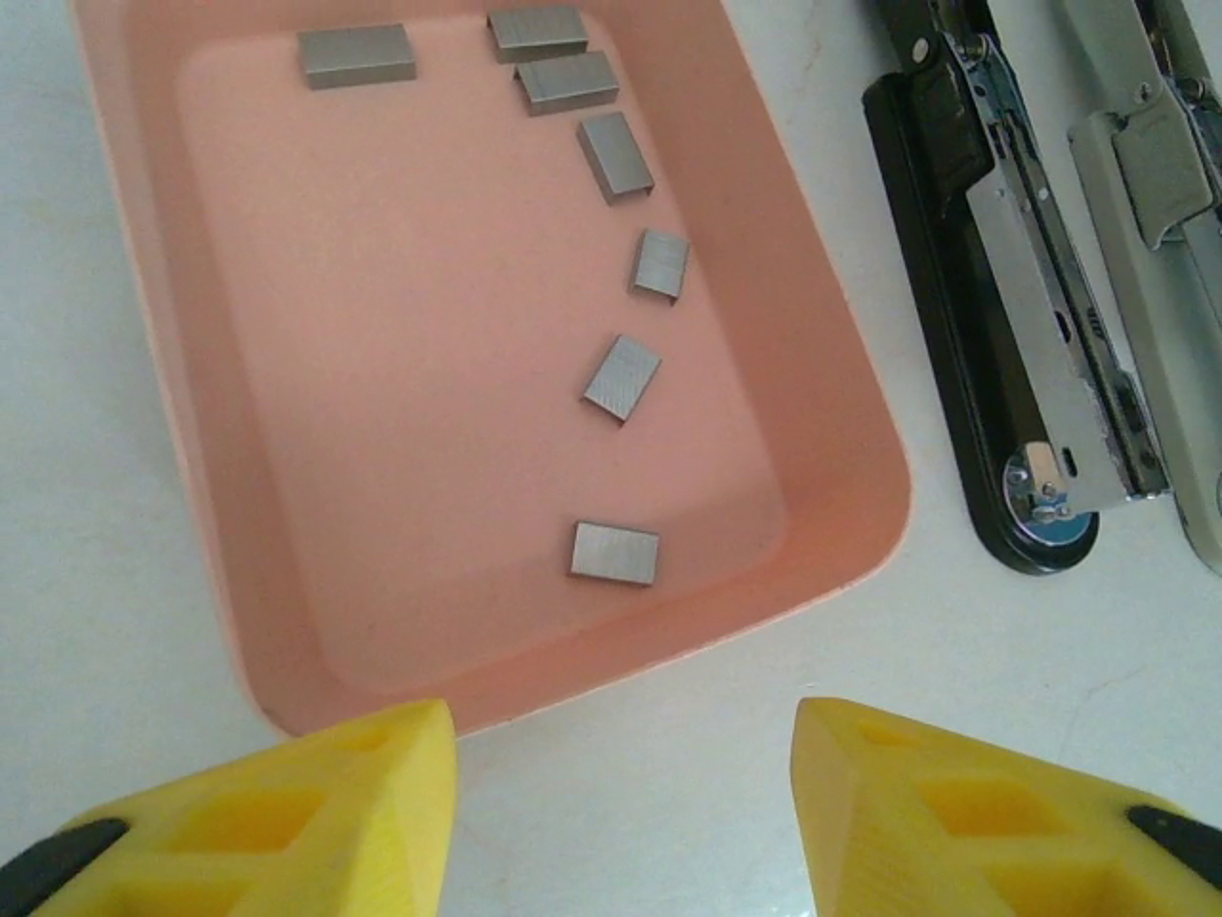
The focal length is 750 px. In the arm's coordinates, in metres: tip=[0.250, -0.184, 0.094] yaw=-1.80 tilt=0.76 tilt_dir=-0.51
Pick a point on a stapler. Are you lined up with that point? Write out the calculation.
Stapler: pixel (1054, 440)
Where the gripper would land if it went straight down: (569, 720)
Error right in the image ≈ 0.128 m
Error up in the image ≈ 0.064 m
Image right, in the arm's axes = (cos(yaw), sin(yaw)) = (cos(-1.80), sin(-1.80)) = (-0.227, -0.974)
Image up, in the arm's axes = (-sin(yaw), cos(yaw)) = (0.974, -0.227)
Move = error right × image right + error up × image up = 0.128 × (-0.227, -0.974) + 0.064 × (0.974, -0.227) = (0.033, -0.139) m
Target = tip + move = (0.250, -0.184) + (0.033, -0.139) = (0.283, -0.323) m
Distance to move = √(0.033² + (-0.139)²) = 0.143 m
Lined up (within 0.02 m)? 0.143 ≥ 0.02, so no
